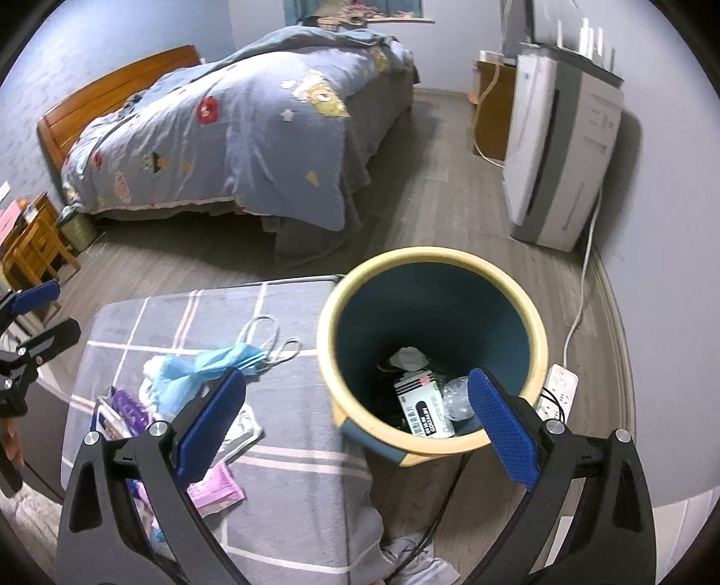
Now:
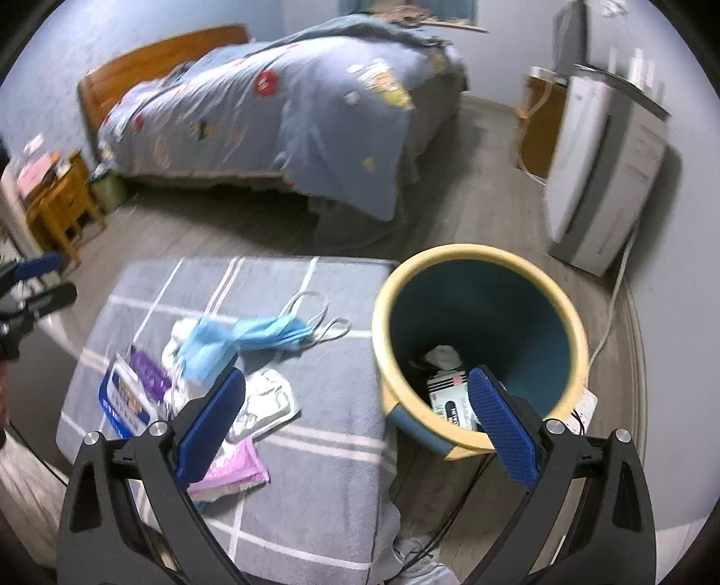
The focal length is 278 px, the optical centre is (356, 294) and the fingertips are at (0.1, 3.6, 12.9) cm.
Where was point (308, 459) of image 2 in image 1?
[276, 475]
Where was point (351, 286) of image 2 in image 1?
[299, 306]
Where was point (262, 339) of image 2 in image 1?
[220, 369]
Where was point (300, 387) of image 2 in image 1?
[260, 410]
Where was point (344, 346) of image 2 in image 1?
[297, 366]
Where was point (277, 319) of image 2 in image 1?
[233, 348]
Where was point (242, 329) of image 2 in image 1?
[202, 361]
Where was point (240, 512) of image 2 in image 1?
[225, 529]
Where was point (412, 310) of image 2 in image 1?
[366, 318]
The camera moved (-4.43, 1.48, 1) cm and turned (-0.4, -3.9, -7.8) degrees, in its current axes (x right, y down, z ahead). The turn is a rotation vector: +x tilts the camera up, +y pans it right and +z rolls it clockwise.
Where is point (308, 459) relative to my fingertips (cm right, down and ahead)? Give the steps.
Same point in image 1: (276, 475)
Lens distortion: too large to triangulate
Estimated depth ≈ 22.4 cm
Right of the camera ≈ -4.5 cm
Down from the camera ≈ 15.5 cm
Offset = (right, down, depth) - fingertips = (-4.5, 15.5, 22.4) - (0.1, 3.6, 12.9) = (-4.6, 11.9, 9.5) cm
Between the fingers? no
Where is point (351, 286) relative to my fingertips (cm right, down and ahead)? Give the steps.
Same point in image 1: (299, 306)
Lens distortion: small
Corrected for the turn = (299, 306) rotated by (0.4, 3.9, 7.8) degrees = (317, 297)
Disparity in x = 317 - 351 = -34 px
Pixels from centre = 317 - 356 = -39 px
Depth = (focal length * move right - pixels from centre * move ahead) / disparity = (278 * (-4.43) - (-39) * 1) / (-34) = (-1231.54 - (-39)) / (-34) = -1192.54 / (-34) = 35.1 cm
Right of the camera = (x - centre x) * depth / focal length = (351 - 356) * 35.1 / 278 = -0.6 cm
Down from the camera = (y - centre y) * depth / focal length = (286 - 294) * 35.1 / 278 = -1.0 cm
Offset = (right, down, depth) - fingertips = (-0.6, -1.0, 35.1) - (0.1, 3.6, 12.9) = (-0.7, -4.6, 22.2) cm
Between the fingers? no
